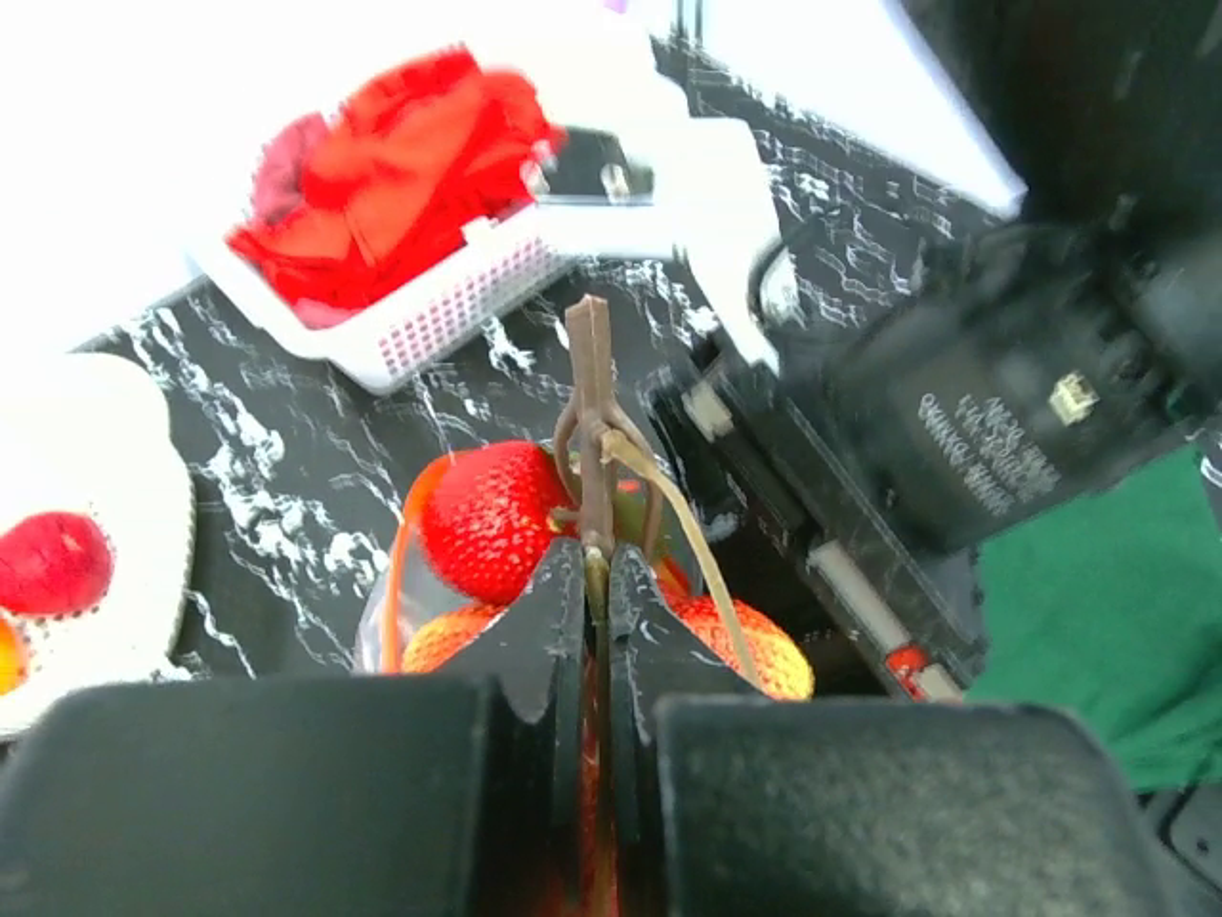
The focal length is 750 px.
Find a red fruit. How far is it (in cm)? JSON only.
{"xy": [58, 564], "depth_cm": 44.0}
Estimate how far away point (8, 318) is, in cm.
56.5
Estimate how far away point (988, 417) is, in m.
0.144
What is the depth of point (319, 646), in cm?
46.4
